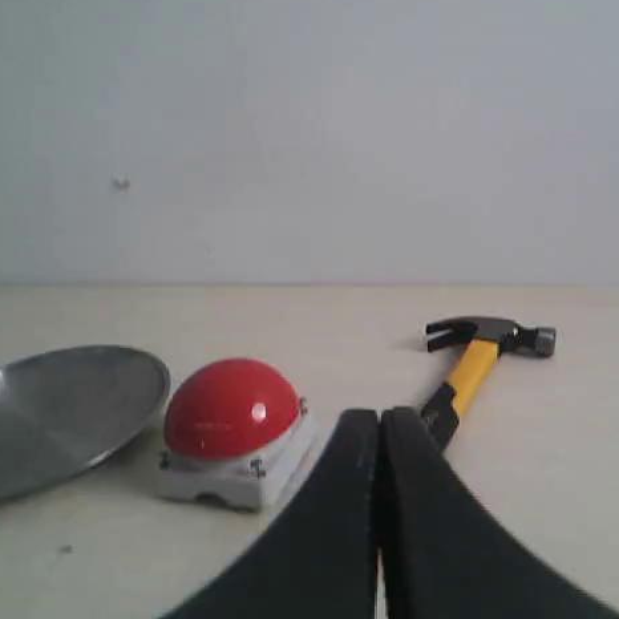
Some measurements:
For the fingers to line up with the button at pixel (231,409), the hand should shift 8.9 centimetres left.
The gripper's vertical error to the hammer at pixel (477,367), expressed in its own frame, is 17.6 centimetres down.
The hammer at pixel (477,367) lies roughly 40.9 centimetres from the fingertips.
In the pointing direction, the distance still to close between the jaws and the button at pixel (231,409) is 26.8 centimetres.
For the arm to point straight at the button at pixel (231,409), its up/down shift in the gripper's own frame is 15.6 centimetres down.
